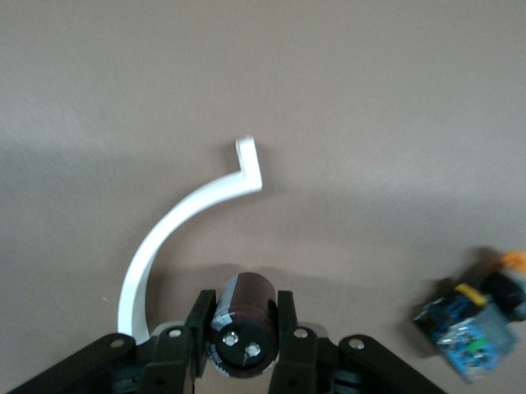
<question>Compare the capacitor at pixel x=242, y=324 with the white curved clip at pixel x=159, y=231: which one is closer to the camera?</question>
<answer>It's the capacitor.</answer>
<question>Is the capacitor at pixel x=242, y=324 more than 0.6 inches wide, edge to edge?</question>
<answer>Yes.</answer>
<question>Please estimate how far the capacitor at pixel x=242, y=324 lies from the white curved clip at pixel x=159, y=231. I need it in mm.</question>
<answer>It's about 61 millimeters.</answer>
